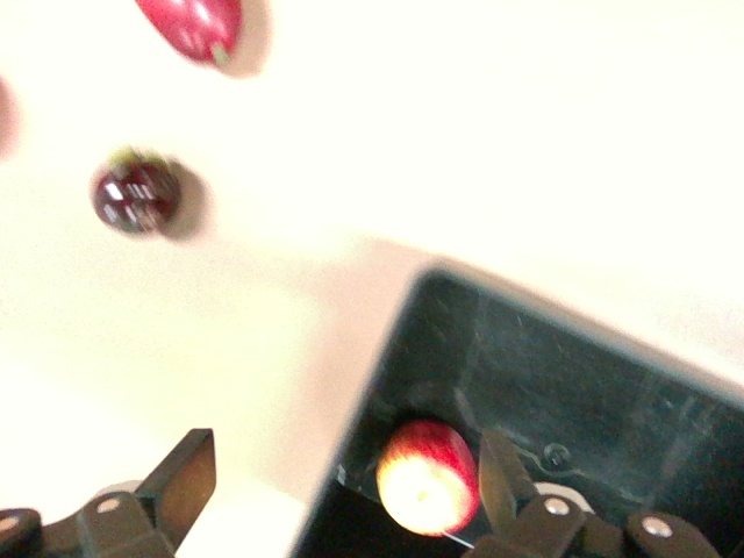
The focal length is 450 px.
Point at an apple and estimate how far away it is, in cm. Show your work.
Position in the image: (427, 471)
Opposite edges: (427, 420), (427, 535)
Size in the image = 535 − 420 = 115 px
True size ≈ 7.9 cm
Distance from the camera = focal length × true size / size in the image = 450 × 7.9 / 115 = 30.9 cm
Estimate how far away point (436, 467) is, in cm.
30.7
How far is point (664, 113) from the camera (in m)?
0.289
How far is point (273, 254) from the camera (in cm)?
36.1
